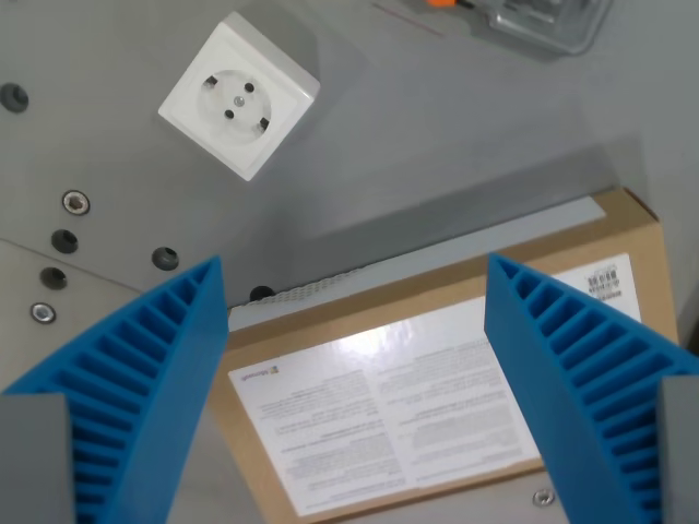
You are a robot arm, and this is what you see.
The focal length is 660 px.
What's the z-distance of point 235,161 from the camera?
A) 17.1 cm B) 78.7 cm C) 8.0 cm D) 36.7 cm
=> D)
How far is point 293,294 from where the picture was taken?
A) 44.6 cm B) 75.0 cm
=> A)
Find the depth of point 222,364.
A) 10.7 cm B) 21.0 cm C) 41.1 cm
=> C)
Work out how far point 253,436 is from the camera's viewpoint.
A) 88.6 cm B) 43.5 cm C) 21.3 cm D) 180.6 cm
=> B)
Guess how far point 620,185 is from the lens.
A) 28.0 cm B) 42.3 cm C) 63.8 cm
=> B)
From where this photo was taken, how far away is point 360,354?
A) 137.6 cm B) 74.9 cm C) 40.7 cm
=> C)
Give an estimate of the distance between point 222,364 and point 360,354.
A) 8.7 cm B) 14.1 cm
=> A)
